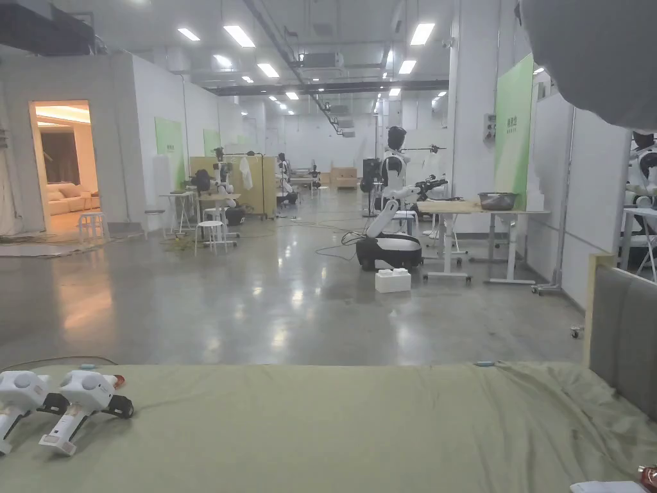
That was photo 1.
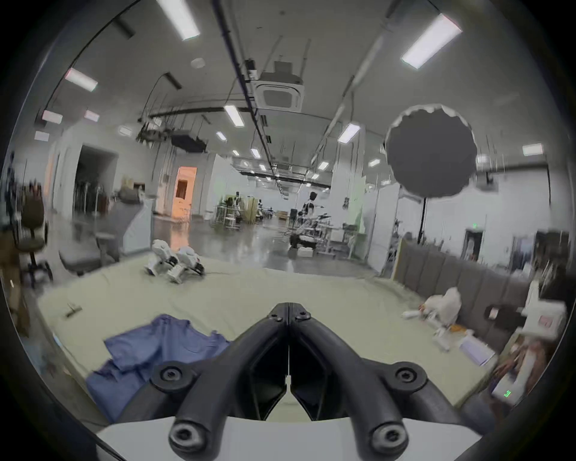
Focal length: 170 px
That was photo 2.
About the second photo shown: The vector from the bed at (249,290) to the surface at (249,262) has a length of 204 cm.
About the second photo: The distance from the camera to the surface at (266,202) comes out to 710 cm.
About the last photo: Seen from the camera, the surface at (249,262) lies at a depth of 282 cm.
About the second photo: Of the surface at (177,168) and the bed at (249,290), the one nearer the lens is the bed at (249,290).
